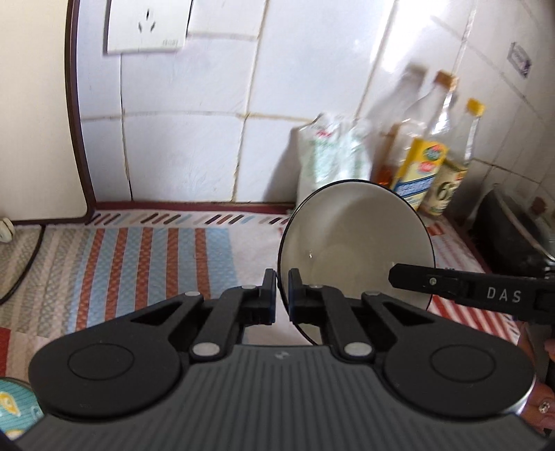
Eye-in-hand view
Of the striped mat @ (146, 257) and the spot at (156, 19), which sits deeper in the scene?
The striped mat @ (146, 257).
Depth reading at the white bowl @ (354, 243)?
186 mm.
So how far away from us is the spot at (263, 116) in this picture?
302 mm.
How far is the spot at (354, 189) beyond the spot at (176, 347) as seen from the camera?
114 mm.
